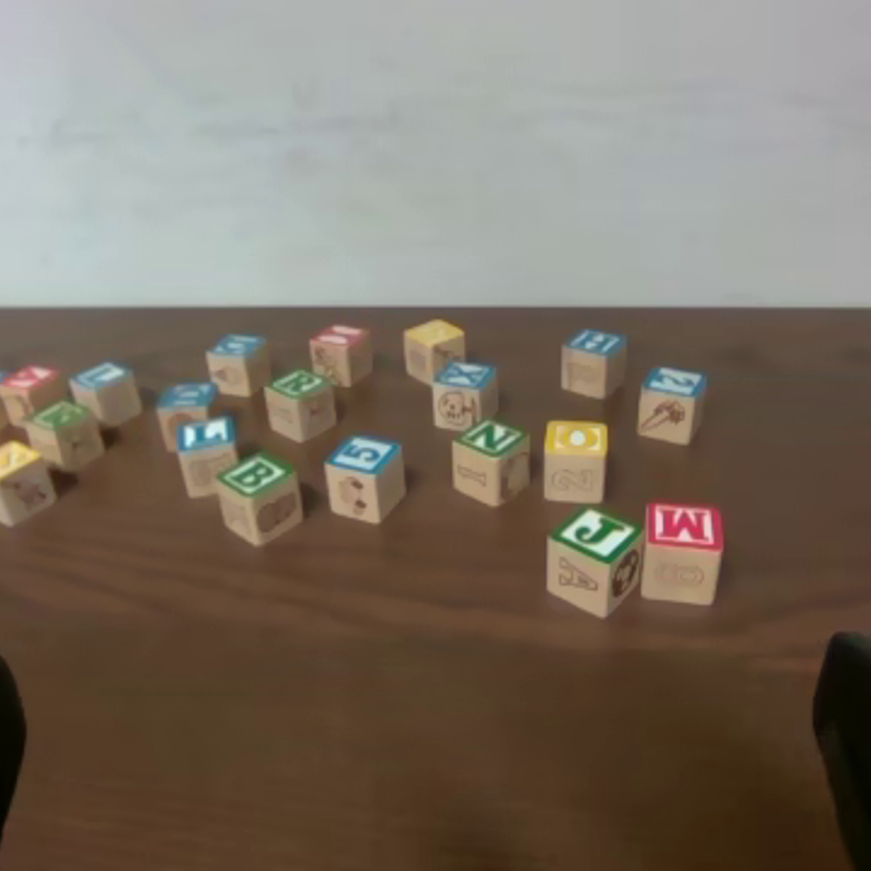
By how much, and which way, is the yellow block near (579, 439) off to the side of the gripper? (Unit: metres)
Right by 0.087 m
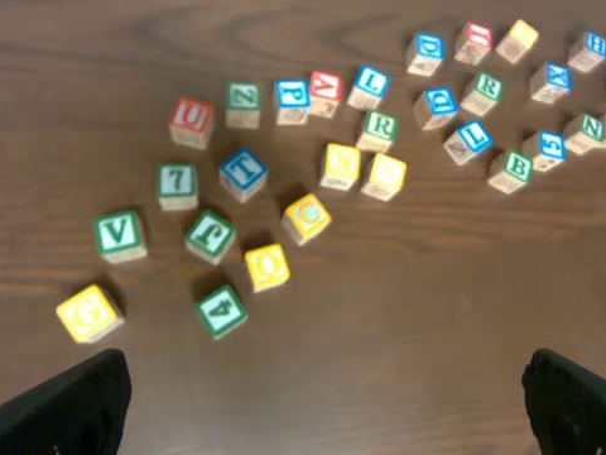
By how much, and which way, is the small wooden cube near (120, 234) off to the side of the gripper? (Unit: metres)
Left by 0.155 m
